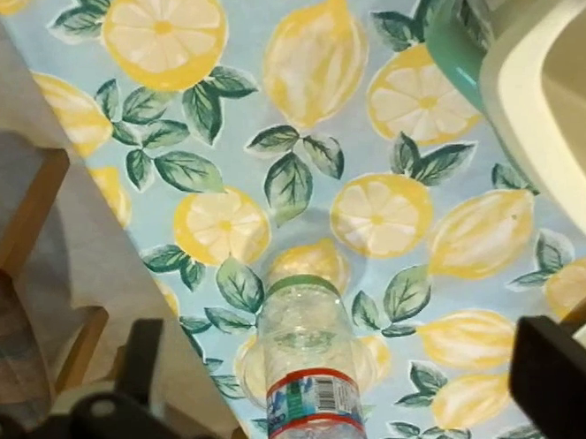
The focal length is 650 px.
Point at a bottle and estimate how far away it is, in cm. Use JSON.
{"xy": [316, 432], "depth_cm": 40.2}
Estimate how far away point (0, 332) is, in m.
0.996
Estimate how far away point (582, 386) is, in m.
0.129
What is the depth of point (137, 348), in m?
0.139
